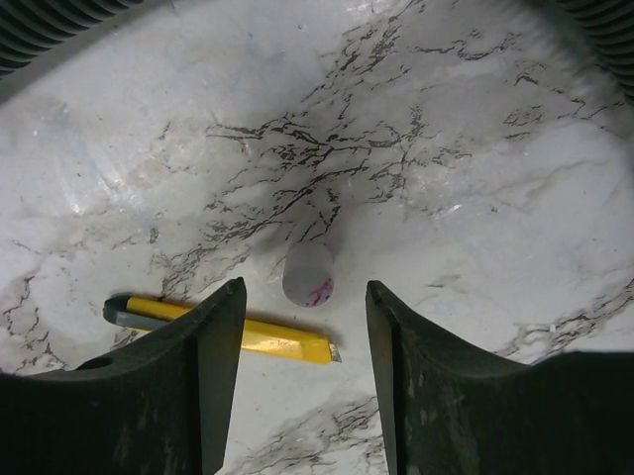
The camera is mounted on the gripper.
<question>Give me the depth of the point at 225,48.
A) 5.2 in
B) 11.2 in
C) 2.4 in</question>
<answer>A</answer>
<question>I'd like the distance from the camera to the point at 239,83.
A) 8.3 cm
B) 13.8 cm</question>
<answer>B</answer>
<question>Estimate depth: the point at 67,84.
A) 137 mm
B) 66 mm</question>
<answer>A</answer>
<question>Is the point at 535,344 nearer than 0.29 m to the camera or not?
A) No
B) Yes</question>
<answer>B</answer>
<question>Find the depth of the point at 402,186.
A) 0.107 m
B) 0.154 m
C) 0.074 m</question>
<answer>B</answer>
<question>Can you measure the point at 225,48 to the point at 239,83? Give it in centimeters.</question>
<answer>1.2 cm</answer>
